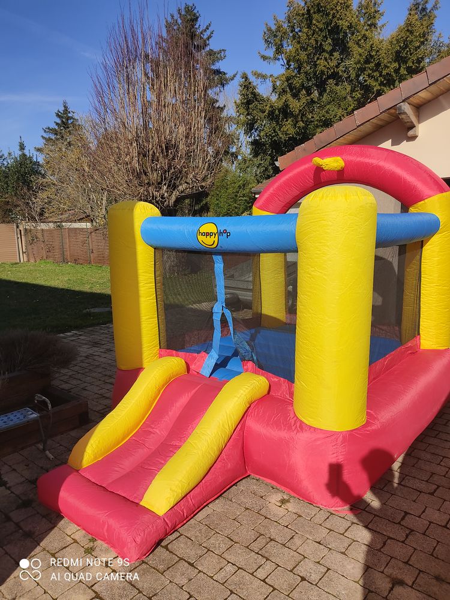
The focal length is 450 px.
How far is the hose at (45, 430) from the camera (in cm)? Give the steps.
Edges: (41, 394), (51, 460)
True span ~ 47.3 cm
Span in pixels = sqrt((51 - 41)**2 + (460 - 394)**2) = 67 px
Depth = focal length * true span / span in pixels = 450 * 47.3 / 67 = 317.7 cm
